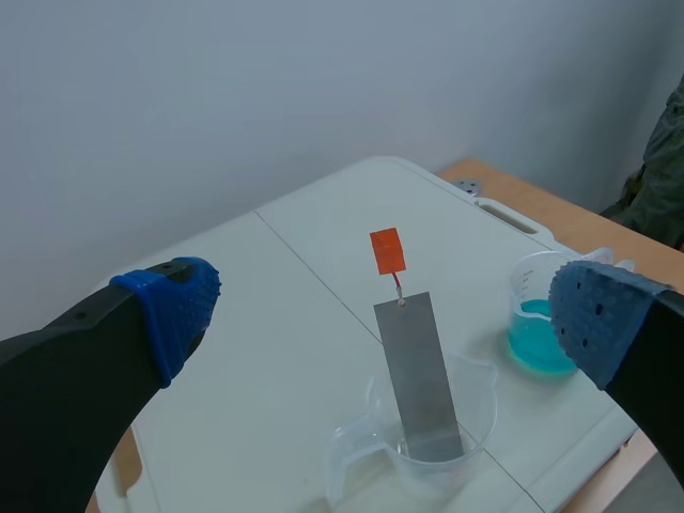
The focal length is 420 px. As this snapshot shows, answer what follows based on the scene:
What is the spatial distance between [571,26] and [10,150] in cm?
120.5

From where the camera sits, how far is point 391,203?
65.4 centimetres

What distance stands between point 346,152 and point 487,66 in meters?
0.40

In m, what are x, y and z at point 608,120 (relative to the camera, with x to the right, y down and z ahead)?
(0.890, -0.491, 1.409)

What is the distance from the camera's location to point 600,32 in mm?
1127

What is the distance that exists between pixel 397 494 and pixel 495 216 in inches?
16.93

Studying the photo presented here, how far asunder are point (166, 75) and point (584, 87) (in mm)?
1168

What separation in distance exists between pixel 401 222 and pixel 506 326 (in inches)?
8.83

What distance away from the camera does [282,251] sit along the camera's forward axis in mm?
597

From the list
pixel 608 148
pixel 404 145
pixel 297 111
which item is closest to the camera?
pixel 297 111

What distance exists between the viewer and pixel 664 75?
147.1 centimetres

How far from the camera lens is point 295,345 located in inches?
18.55

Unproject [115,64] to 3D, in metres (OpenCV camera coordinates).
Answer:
(-0.317, -0.277, 0.574)

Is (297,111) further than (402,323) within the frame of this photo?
Yes

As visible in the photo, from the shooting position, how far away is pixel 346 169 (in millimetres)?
745

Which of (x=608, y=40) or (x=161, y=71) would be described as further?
(x=608, y=40)

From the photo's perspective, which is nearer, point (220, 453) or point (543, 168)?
point (220, 453)

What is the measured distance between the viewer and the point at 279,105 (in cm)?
73.6

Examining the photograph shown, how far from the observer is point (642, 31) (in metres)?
1.24

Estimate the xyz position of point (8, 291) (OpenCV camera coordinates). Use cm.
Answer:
(-52.7, 4.1, 64.8)

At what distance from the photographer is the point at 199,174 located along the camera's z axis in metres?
0.72

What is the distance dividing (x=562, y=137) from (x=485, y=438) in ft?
4.03

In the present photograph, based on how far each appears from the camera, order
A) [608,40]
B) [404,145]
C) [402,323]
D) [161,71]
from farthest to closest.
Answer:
1. [608,40]
2. [404,145]
3. [161,71]
4. [402,323]
